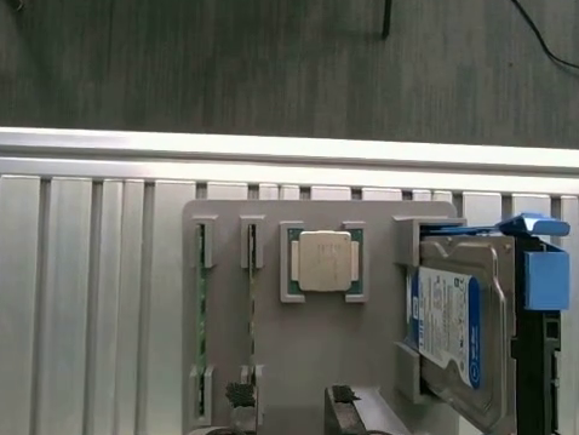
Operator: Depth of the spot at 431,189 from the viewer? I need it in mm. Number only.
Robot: 379
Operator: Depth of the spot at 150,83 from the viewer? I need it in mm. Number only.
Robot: 1193
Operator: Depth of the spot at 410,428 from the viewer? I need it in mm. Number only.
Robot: 361
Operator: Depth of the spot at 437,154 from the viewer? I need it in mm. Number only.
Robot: 381
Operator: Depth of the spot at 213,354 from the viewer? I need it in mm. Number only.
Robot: 351
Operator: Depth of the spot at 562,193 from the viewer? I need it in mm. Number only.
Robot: 386
